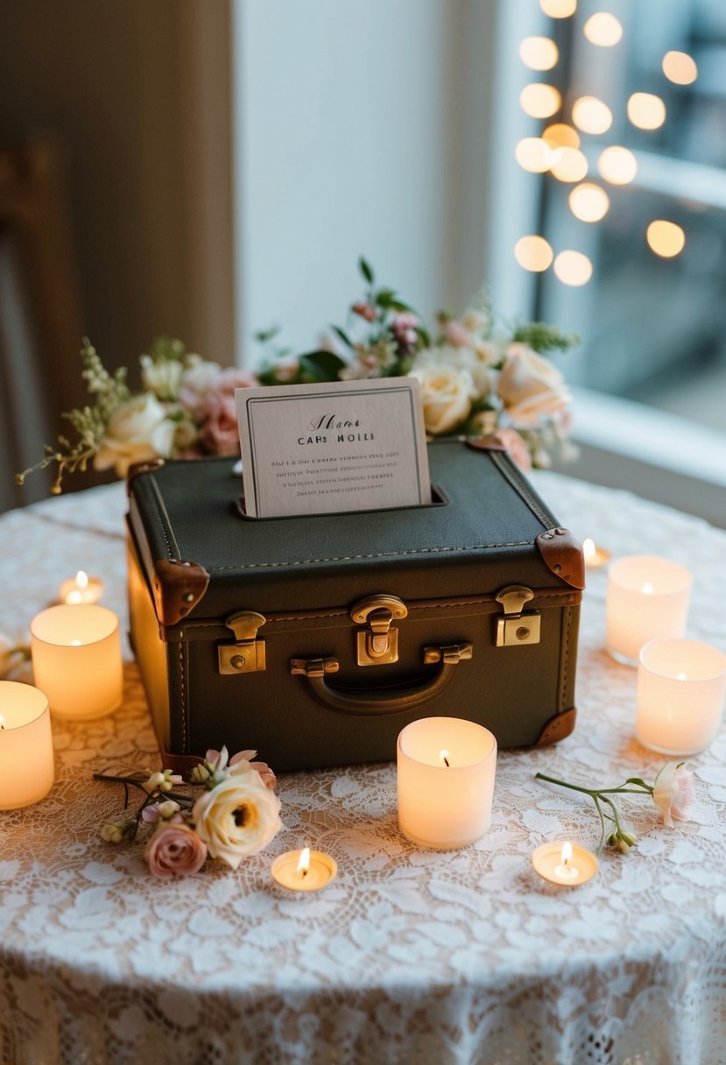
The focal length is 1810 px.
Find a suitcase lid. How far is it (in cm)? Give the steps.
Pixel: (343, 546)
Edge pixels: (138, 548), (569, 536)
Apparent size = √((569 - 138)² + (548 - 536)²) = 431 px
Real size ≈ 27.0 cm
Depth = focal length · real size / apparent size = 1810 · 27.0 / 431 = 113.4 cm
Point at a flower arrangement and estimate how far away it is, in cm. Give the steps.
Pixel: (374, 344)
Edge pixels: (67, 412), (574, 340)
Apparent size = √((574 - 67)² + (412 - 340)²) = 512 px
Real size ≈ 39.4 cm
Depth = focal length · real size / apparent size = 1810 · 39.4 / 512 = 139.3 cm
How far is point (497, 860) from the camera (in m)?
1.063
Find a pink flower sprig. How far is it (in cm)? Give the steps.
Pixel: (660, 793)
Edge pixels: (538, 779), (692, 792)
Apparent size = √((692 - 538)² + (792 - 779)²) = 155 px
Real size ≈ 9.3 cm
Depth = focal length · real size / apparent size = 1810 · 9.3 / 155 = 108.6 cm
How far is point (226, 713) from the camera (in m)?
1.125
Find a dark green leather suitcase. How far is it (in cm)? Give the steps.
Pixel: (349, 614)
Edge pixels: (132, 617), (576, 610)
Apparent size = √((576 - 132)² + (617 - 610)²) = 444 px
Real size ≈ 27.8 cm
Depth = focal length · real size / apparent size = 1810 · 27.8 / 444 = 113.3 cm
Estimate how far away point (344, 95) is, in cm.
181.2
